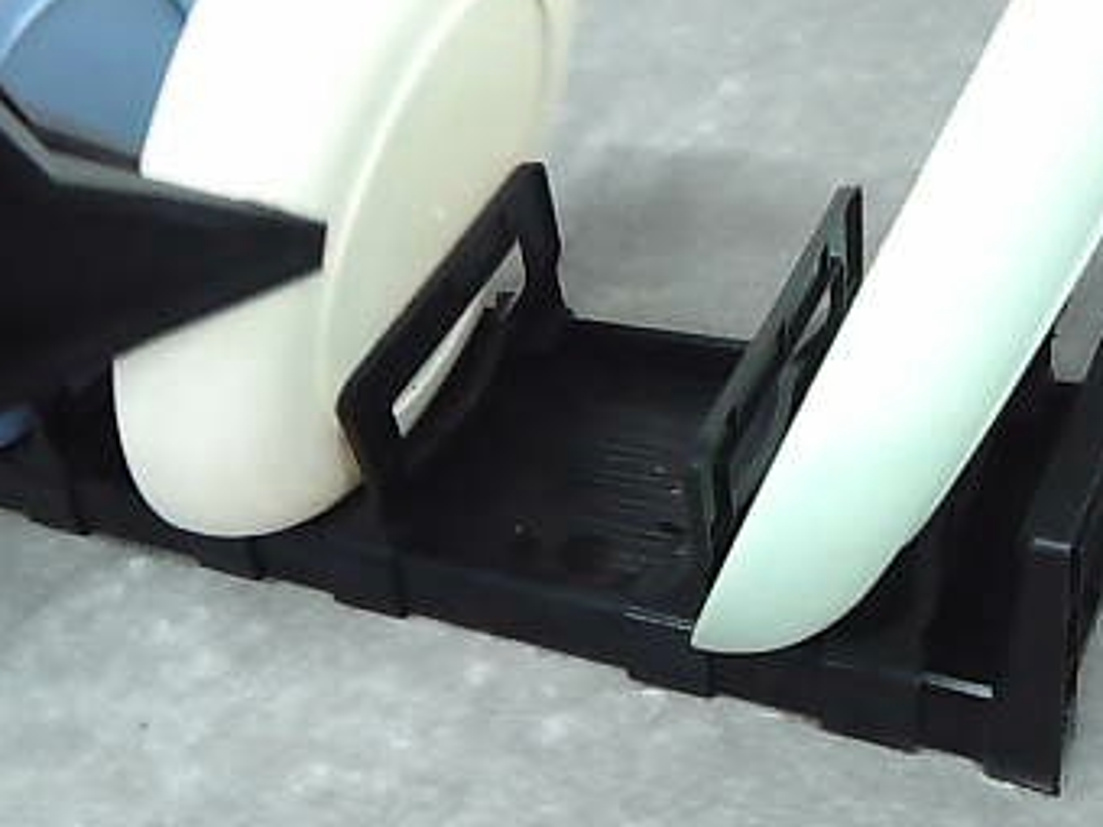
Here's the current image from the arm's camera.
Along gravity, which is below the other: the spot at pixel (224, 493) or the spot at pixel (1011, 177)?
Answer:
spot at pixel (224, 493)
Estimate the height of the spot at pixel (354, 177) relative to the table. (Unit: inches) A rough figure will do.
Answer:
5
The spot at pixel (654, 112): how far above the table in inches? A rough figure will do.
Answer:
0
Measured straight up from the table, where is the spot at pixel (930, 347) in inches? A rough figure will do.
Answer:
5
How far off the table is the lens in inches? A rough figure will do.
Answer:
11
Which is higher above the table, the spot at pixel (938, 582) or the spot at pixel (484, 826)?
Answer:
spot at pixel (938, 582)
